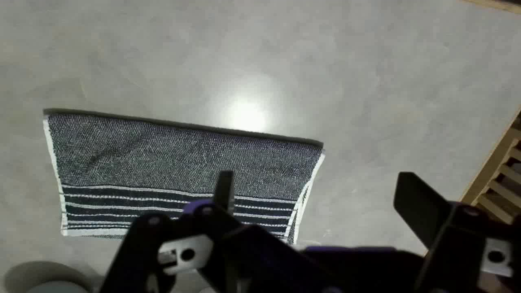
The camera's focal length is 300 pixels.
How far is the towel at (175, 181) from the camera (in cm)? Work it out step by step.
Real size ~ 41.8 cm
Edge pixels: (54, 171), (308, 192)
Size in pixels = sqrt((308 - 54)**2 + (192 - 171)**2) = 255 px
Depth = focal length * real size / size in pixels = 300 * 41.8 / 255 = 49.2 cm
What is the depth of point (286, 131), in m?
0.486
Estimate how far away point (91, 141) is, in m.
0.443
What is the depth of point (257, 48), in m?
0.413
